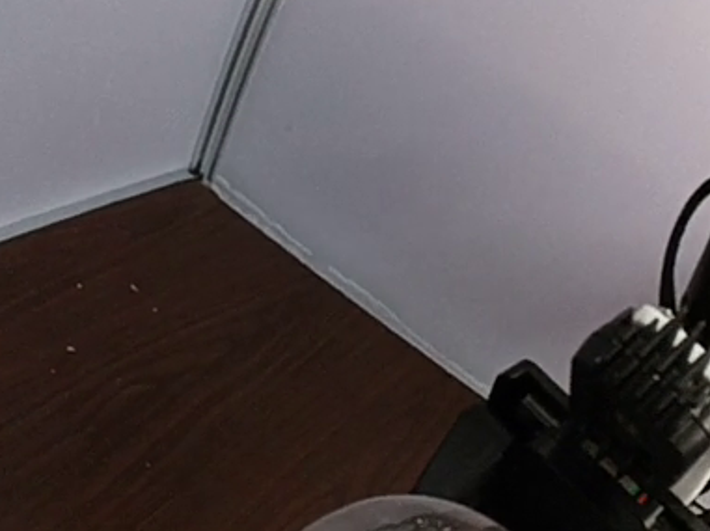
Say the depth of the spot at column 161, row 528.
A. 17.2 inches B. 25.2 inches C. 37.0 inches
A
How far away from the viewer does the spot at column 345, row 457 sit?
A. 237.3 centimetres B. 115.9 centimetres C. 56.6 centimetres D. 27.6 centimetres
C
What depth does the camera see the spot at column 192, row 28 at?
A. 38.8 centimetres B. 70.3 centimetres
B
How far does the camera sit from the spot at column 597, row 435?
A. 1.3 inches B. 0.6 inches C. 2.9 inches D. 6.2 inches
D
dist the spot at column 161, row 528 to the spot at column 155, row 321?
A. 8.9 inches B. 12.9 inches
A
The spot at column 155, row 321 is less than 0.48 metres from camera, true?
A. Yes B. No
B
